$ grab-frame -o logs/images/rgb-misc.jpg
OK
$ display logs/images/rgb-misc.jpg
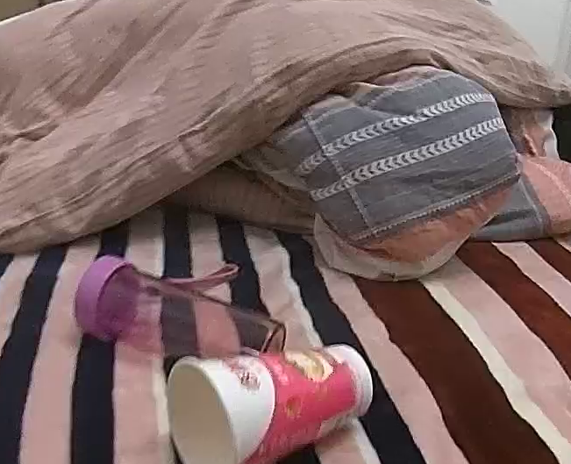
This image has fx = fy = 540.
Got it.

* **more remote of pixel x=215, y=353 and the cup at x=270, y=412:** Pixel x=215, y=353
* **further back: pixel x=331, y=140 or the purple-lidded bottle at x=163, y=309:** Pixel x=331, y=140
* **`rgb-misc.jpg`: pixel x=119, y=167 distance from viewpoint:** 22.8 inches
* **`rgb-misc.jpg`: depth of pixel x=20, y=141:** 26.1 inches
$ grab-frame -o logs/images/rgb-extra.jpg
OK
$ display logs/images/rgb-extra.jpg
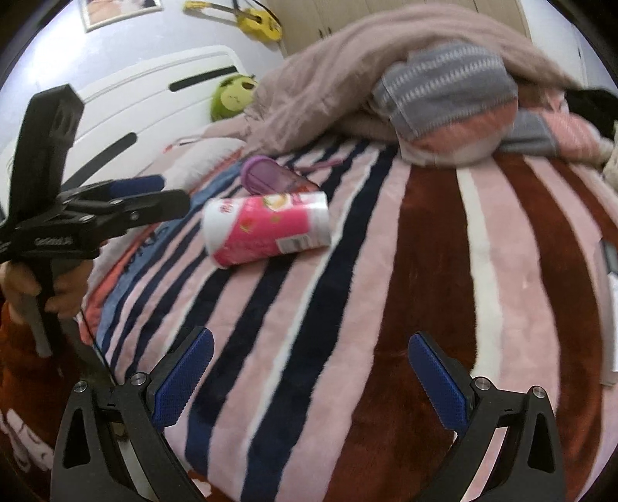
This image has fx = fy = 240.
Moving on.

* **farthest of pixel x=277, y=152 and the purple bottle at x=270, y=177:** Pixel x=277, y=152
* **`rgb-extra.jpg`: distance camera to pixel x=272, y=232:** 8.8 inches
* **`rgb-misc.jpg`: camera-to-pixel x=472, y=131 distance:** 22.0 inches
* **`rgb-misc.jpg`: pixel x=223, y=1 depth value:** 26.5 inches
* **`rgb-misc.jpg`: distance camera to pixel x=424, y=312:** 20.2 inches
